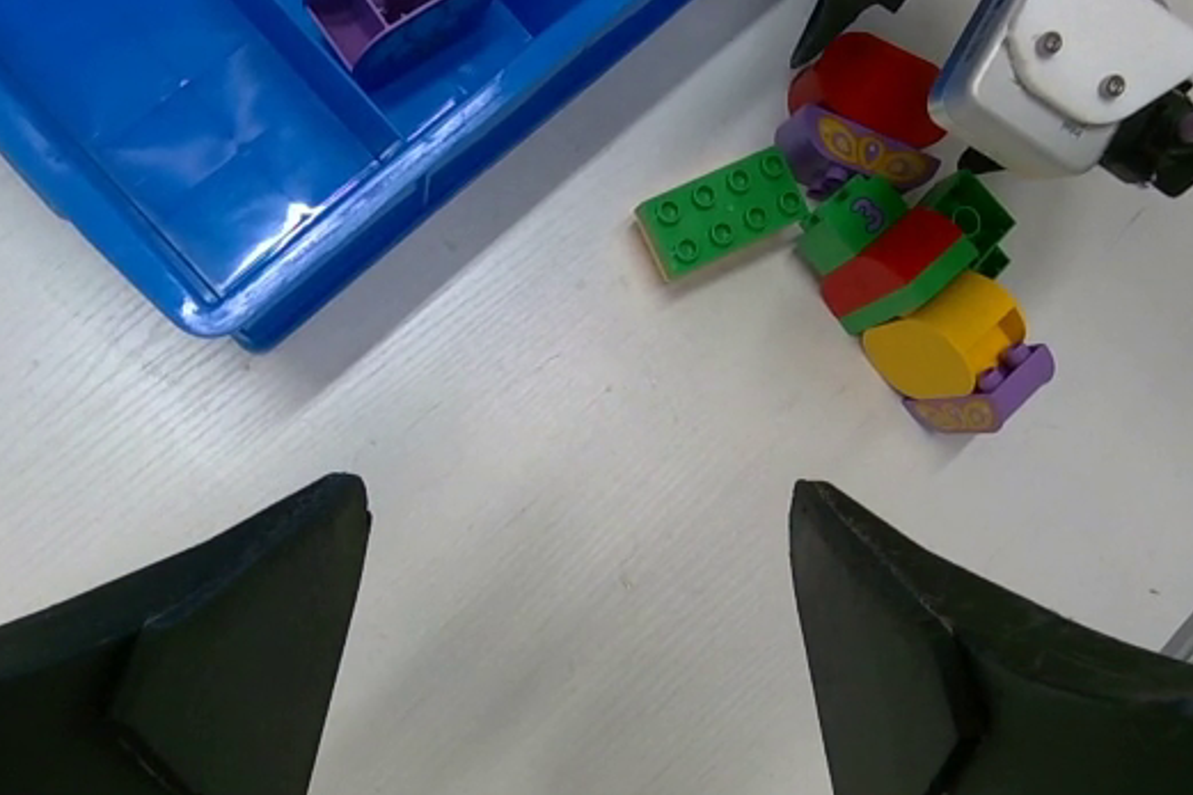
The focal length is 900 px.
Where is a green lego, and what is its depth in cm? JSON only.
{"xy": [960, 195], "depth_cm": 36.9}
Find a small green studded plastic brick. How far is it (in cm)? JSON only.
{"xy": [731, 207], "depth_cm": 35.3}
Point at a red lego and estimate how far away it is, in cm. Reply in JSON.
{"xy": [868, 81], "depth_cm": 36.5}
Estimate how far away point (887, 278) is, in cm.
33.6
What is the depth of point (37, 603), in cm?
32.0
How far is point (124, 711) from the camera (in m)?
0.08
